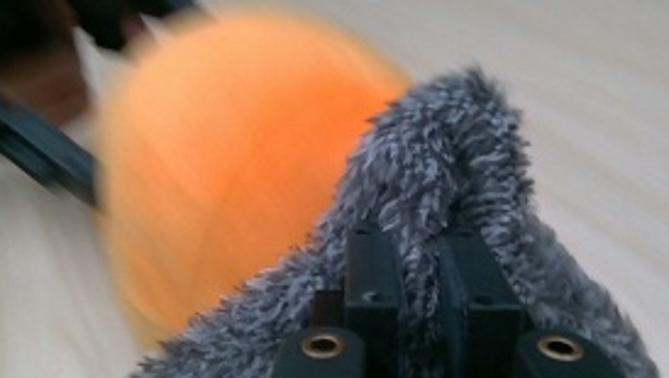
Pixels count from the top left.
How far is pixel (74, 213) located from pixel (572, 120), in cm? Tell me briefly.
roughly 27.5 cm
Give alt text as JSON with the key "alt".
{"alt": "Dark gripper jaws holding a fuzzy grey item beside a blurry orange object"}
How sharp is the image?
Blurry in the background
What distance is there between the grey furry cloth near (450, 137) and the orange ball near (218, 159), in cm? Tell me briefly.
Estimated: 6.8 cm.
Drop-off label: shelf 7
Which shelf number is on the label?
The label says shelf 7.
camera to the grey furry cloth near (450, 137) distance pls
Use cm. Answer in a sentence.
It's roughly 11.1 cm from the lens.
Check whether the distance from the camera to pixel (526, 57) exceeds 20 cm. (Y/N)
Y
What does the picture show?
A close-up of a dark gripper pinching fuzzy grey material, with a rounded orange object behind it on a pale surface.
